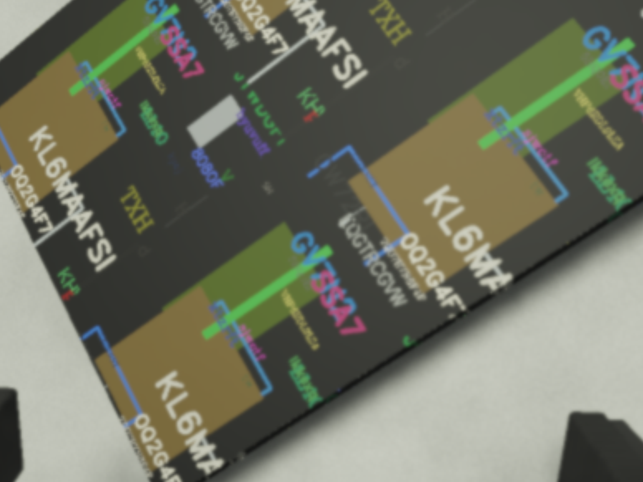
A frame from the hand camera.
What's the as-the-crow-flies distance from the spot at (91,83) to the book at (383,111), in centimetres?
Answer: 7.4 cm.
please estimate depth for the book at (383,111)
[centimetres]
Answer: 15.0 cm.
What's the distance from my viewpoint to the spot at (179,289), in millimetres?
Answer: 157 mm.
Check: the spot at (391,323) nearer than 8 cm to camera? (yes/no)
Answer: No.
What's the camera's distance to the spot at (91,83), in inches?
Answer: 6.8 in.
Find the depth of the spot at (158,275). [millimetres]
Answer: 159 mm.
